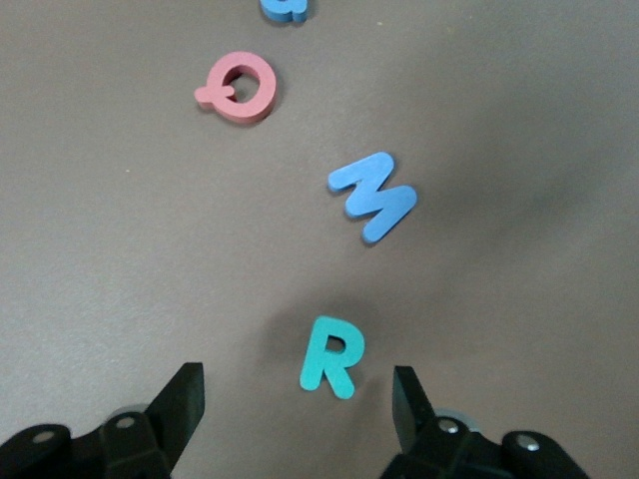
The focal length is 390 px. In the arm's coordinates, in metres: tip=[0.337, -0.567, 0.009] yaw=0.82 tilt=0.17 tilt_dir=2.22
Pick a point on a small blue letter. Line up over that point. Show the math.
Small blue letter: at (326, 361)
Going straight down, the gripper lands at: (299, 382)
Error right in the image ~ 0.012 m
Error up in the image ~ 0.009 m
Image right, in the arm's axes = (cos(yaw), sin(yaw)) = (cos(0.82), sin(0.82)) = (0.682, 0.731)
Image up, in the arm's axes = (-sin(yaw), cos(yaw)) = (-0.731, 0.682)
Move = error right * image right + error up * image up = 0.012 * (0.682, 0.731) + 0.009 * (-0.731, 0.682) = (0.002, 0.015) m
Goal = tip + move = (0.337, -0.567) + (0.002, 0.015) = (0.339, -0.552) m
Distance to move = sqrt(0.002**2 + 0.015**2) = 0.015 m
Lined up before moving (within 0.02 m)? 0.015 < 0.02, so yes
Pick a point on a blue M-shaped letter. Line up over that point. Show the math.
Blue M-shaped letter: at (366, 174)
Going straight down, the gripper lands at: (299, 382)
Error right in the image ~ 0.032 m
Error up in the image ~ 0.096 m
Image right, in the arm's axes = (cos(yaw), sin(yaw)) = (cos(0.82), sin(0.82)) = (0.682, 0.731)
Image up, in the arm's axes = (-sin(yaw), cos(yaw)) = (-0.731, 0.682)
Move = error right * image right + error up * image up = 0.032 * (0.682, 0.731) + 0.096 * (-0.731, 0.682) = (-0.048, 0.089) m
Goal = tip + move = (0.337, -0.567) + (-0.048, 0.089) = (0.289, -0.478) m
Distance to move = sqrt((-0.048)**2 + 0.089**2) = 0.101 m
Lined up before moving (within 0.02 m)? 0.101 >= 0.02, so no
